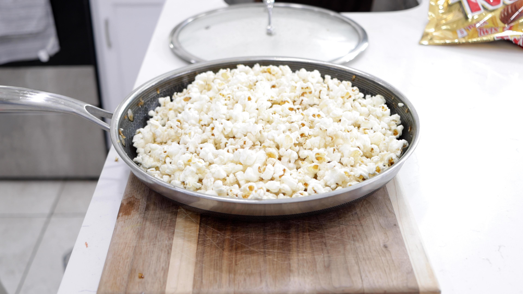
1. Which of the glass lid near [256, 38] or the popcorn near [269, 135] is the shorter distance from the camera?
The popcorn.
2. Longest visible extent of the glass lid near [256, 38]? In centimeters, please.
29.4 centimeters.
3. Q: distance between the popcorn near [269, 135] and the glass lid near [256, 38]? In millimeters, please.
301 millimeters.
